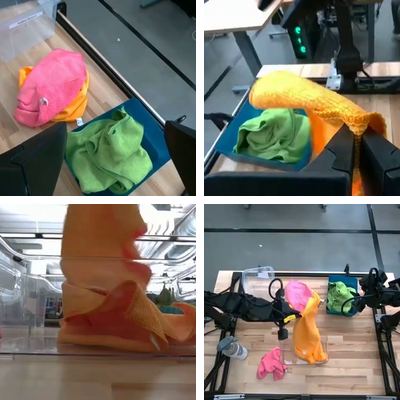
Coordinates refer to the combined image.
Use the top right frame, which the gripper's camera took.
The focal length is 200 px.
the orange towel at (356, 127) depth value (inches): 3.6
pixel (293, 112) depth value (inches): 23.1
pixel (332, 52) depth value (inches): 91.2
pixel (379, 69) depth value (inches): 28.9
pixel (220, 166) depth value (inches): 23.8
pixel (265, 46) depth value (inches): 116.3
